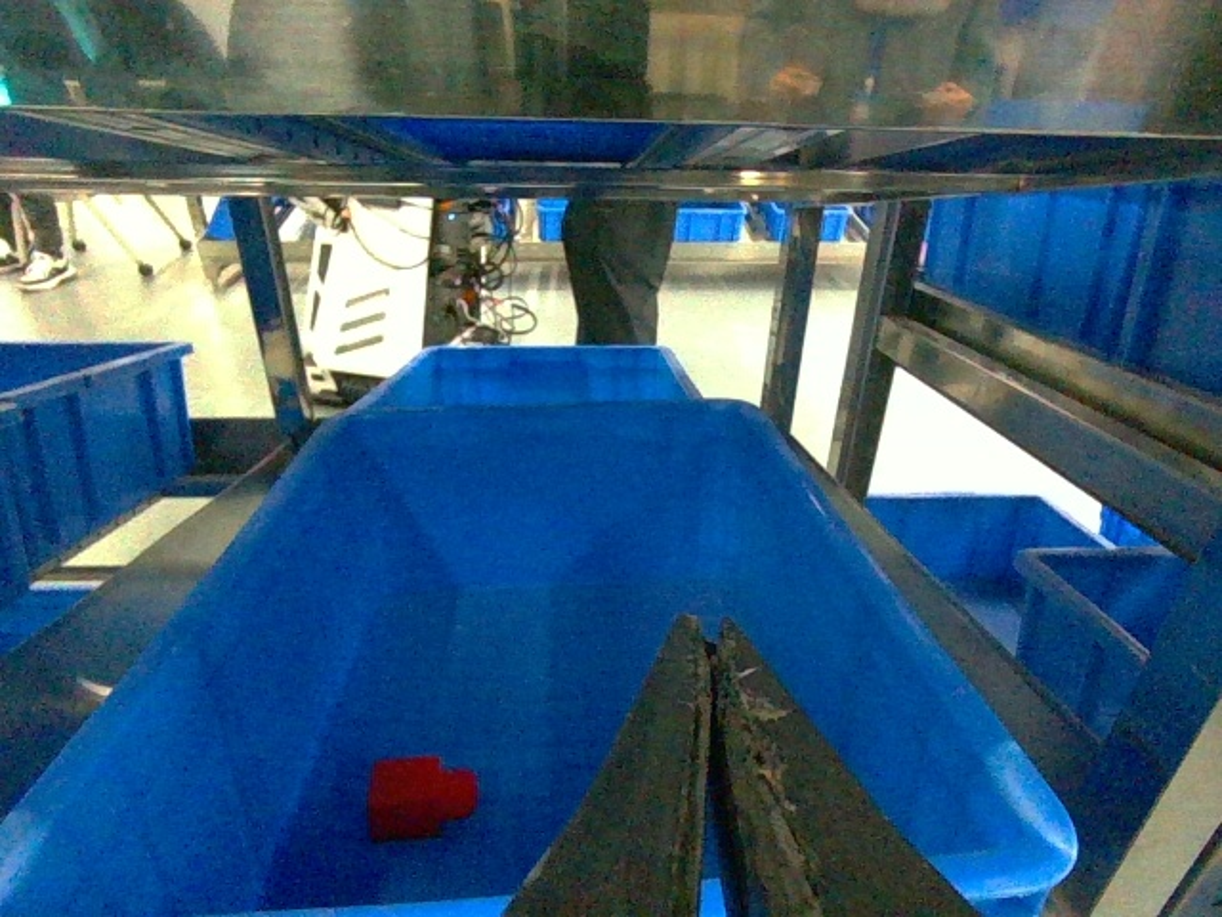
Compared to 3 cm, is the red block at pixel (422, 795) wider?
yes
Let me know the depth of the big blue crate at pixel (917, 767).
30.2 cm from the camera.
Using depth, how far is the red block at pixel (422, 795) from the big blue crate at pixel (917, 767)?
Best guess: 25.3 cm.
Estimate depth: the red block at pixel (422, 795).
About 40.9 cm.
